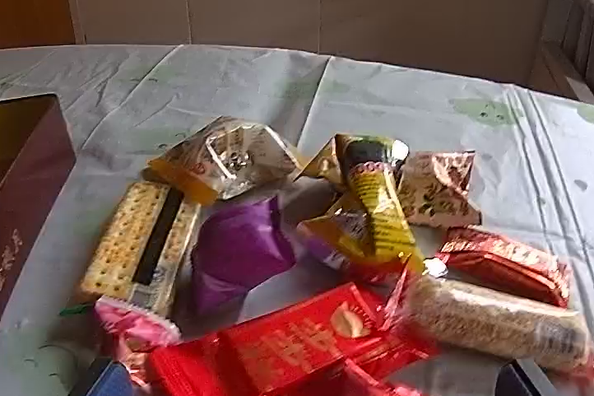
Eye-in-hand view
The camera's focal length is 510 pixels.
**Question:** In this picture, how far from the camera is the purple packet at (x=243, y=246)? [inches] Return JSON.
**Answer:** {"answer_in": 9.3}

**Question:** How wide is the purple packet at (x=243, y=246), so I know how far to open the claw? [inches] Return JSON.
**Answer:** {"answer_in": 1.9}

